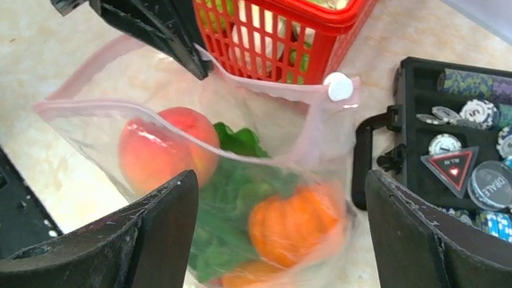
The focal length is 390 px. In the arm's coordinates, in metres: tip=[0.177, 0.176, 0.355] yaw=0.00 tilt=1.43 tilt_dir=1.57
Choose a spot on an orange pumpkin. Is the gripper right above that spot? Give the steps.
Orange pumpkin: at (295, 226)
Spot straight below the gripper: (270, 267)
Error right in the picture: about 0.017 m
Error up in the picture: about 0.023 m
Picture right, in the arm's axes = (cos(yaw), sin(yaw)) = (cos(0.00), sin(0.00)) = (1.000, 0.000)
Picture up, in the arm's axes = (-sin(yaw), cos(yaw)) = (0.000, 1.000)
Move = error right * picture right + error up * picture up = 0.017 * (1.000, 0.000) + 0.023 * (0.000, 1.000) = (0.017, 0.023) m
Target = tip + move = (0.177, 0.176) + (0.017, 0.023) = (0.194, 0.199) m
Distance to move = sqrt(0.017^2 + 0.023^2) = 0.029 m
Lined up (within 0.02 m)? 0.029 >= 0.02, so no
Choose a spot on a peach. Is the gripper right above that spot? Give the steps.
Peach: at (159, 153)
Spot straight below the gripper: (270, 267)
Error right in the picture: about -0.077 m
Error up in the picture: about 0.054 m
Picture right, in the arm's axes = (cos(yaw), sin(yaw)) = (cos(0.00), sin(0.00)) = (1.000, 0.000)
Picture up, in the arm's axes = (-sin(yaw), cos(yaw)) = (0.000, 1.000)
Move = error right * picture right + error up * picture up = -0.077 * (1.000, 0.000) + 0.054 * (0.000, 1.000) = (-0.077, 0.054) m
Target = tip + move = (0.177, 0.176) + (-0.077, 0.054) = (0.100, 0.230) m
Distance to move = sqrt((-0.077)^2 + 0.054^2) = 0.094 m
Lined up (within 0.02 m)? 0.094 >= 0.02, so no
